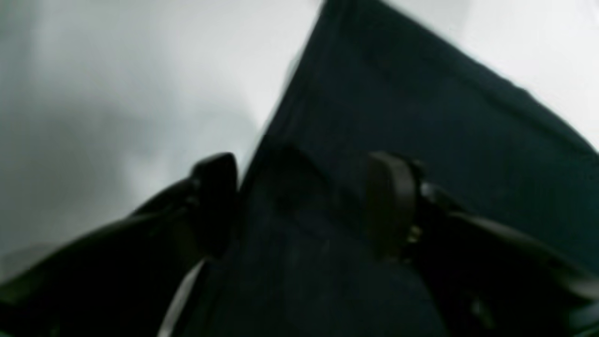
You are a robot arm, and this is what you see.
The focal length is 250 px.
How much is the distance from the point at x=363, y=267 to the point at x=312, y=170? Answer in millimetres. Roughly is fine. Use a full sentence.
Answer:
The actual distance between the point at x=363, y=267 and the point at x=312, y=170 is close to 82 millimeters.
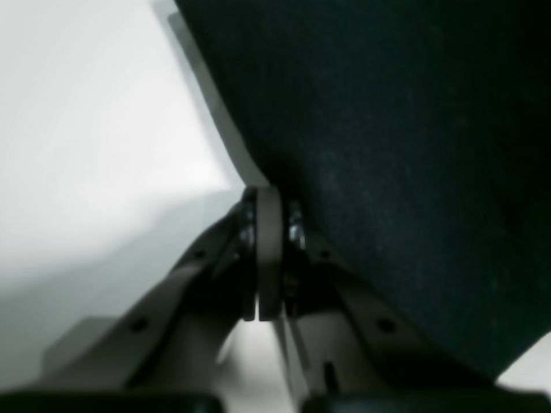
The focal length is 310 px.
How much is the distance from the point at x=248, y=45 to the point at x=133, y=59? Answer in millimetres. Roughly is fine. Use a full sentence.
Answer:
The actual distance between the point at x=248, y=45 and the point at x=133, y=59 is close to 44 millimeters.
